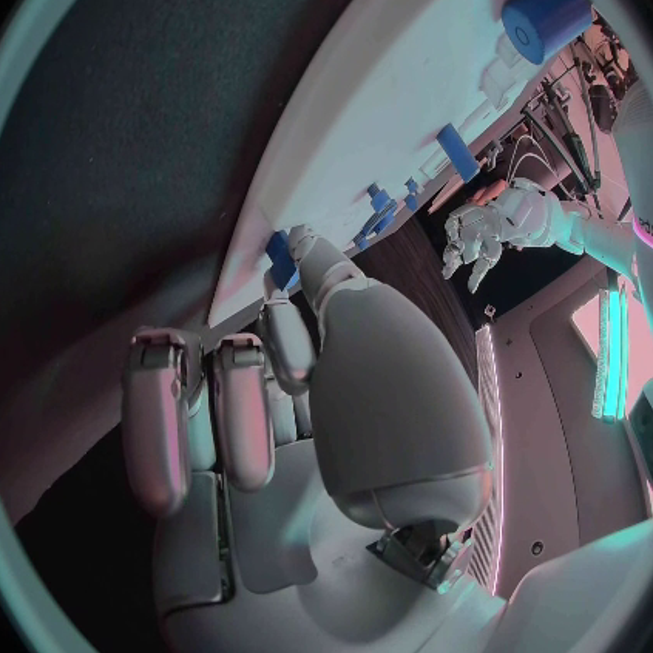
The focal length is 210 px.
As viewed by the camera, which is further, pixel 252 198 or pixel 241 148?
pixel 252 198

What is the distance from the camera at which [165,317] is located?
10.3 cm

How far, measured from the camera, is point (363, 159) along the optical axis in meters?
0.084

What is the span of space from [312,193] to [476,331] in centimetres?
328.2

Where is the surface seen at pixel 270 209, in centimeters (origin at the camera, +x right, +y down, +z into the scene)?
(-2.3, -3.9, 7.9)

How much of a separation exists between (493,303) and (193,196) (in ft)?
10.915

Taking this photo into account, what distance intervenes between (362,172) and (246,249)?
0.071 meters

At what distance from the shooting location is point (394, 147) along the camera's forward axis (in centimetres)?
9.2

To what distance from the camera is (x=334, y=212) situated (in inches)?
4.57

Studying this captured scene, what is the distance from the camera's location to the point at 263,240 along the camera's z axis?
0.373 feet

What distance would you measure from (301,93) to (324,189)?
1.46 inches

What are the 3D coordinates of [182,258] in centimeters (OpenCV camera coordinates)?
(-6.6, -2.5, 8.1)

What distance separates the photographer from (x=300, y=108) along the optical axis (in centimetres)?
5.4

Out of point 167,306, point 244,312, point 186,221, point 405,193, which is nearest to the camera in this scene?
point 186,221

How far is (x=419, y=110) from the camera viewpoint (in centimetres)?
7.0

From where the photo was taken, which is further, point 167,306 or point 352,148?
point 167,306

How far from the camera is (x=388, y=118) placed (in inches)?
2.53

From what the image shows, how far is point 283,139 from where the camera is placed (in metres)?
0.062

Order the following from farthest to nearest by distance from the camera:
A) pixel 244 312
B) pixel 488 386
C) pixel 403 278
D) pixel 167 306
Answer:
pixel 488 386 > pixel 403 278 > pixel 244 312 > pixel 167 306

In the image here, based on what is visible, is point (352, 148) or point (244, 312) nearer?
point (352, 148)

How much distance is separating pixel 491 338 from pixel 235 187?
3.163 metres

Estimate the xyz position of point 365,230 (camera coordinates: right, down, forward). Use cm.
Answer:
(5.6, -11.0, 28.3)

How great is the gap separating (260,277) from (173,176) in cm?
11.2
